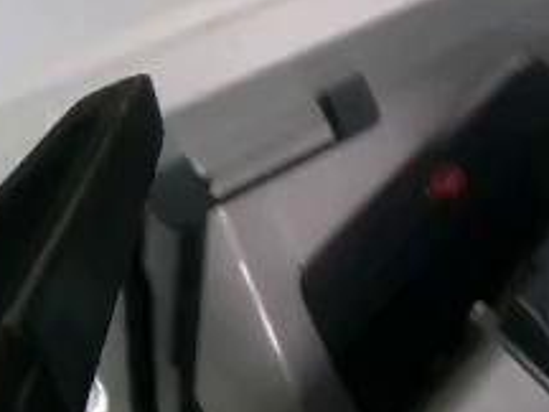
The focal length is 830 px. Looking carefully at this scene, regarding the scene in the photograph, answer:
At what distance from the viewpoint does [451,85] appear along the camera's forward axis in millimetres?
583

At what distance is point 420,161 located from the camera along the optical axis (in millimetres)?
565

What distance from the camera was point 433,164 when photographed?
56.7 centimetres

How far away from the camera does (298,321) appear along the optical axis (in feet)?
1.752

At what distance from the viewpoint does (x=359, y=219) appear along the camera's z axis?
0.551 m

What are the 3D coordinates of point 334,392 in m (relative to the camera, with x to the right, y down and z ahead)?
(0.038, 0.116, 0.533)

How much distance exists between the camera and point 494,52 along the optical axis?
601 millimetres

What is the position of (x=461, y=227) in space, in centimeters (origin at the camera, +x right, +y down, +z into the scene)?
(12.8, 1.5, 56.6)

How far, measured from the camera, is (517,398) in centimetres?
33.4

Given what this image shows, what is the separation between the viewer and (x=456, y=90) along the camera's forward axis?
22.92 inches

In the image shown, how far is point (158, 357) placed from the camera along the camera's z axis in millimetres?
550

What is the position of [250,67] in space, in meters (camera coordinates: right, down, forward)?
(-0.007, -0.041, 0.248)
